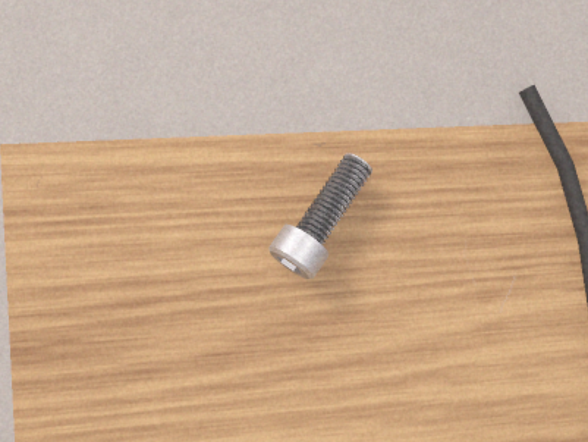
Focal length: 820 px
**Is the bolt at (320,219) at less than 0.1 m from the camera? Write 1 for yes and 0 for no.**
0

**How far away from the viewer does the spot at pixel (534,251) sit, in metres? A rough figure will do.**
0.31

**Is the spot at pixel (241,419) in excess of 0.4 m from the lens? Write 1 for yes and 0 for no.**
0

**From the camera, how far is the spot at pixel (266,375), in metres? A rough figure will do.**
0.28

